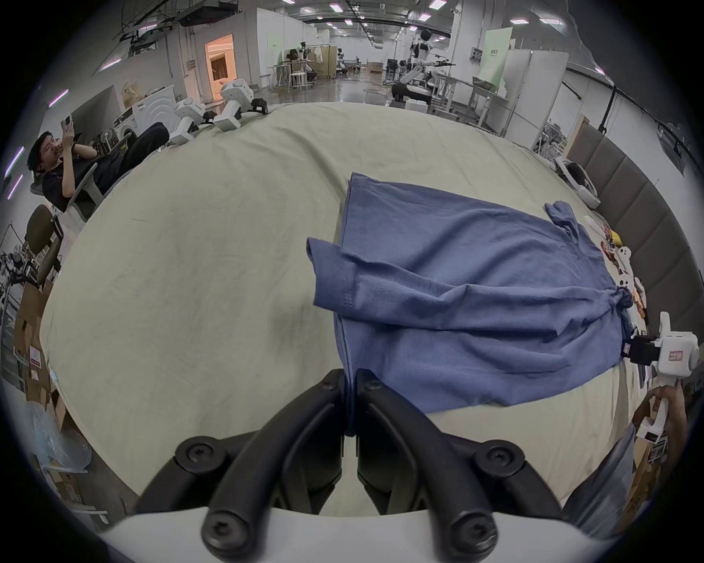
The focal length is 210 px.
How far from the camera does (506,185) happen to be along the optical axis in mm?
353

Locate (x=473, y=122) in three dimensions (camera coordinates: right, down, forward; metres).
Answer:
(2.154, -2.828, 2.549)

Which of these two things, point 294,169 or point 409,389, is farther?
point 294,169

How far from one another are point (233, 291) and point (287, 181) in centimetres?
19.1

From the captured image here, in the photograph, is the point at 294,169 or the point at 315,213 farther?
the point at 294,169

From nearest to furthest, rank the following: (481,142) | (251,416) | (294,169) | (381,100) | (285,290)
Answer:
(251,416), (285,290), (294,169), (481,142), (381,100)

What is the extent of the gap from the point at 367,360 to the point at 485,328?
0.116 m

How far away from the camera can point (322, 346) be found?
6.54 inches

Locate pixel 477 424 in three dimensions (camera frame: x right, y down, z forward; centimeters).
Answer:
(11.2, 12.5, 13.4)

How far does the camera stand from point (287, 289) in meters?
0.192

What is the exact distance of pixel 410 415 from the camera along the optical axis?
0.065 meters

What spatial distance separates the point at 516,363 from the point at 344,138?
499mm

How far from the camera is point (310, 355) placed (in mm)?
162

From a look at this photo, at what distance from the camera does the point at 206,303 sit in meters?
0.178

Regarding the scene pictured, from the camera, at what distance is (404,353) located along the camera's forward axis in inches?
6.36

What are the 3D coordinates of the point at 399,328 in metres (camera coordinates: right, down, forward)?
(0.041, 0.039, 0.172)

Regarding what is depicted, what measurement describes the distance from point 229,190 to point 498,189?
50.3 centimetres

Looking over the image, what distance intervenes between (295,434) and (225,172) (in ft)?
1.380

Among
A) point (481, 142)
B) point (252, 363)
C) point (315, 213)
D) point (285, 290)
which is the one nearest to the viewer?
point (252, 363)

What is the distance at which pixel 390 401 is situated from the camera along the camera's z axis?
7.4 cm

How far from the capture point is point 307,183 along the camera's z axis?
28.3 cm

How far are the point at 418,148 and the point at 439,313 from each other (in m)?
0.397

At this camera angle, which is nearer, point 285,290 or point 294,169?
point 285,290
